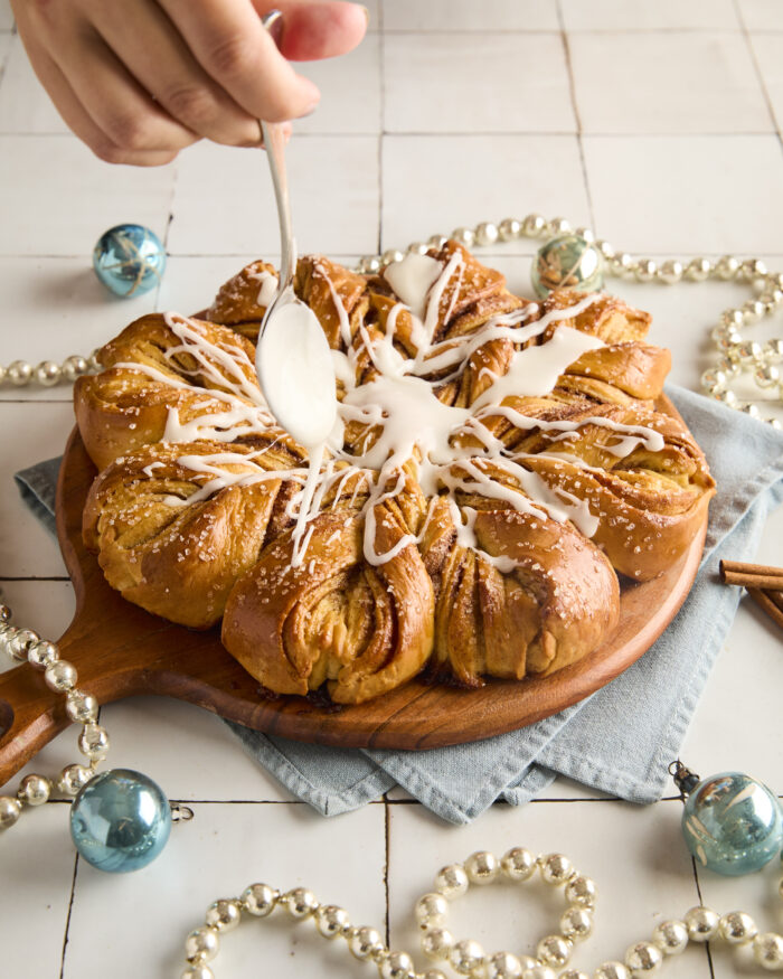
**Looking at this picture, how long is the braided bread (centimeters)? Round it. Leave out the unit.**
27

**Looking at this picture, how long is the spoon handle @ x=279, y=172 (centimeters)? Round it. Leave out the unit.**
11

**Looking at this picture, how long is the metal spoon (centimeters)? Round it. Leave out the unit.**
19

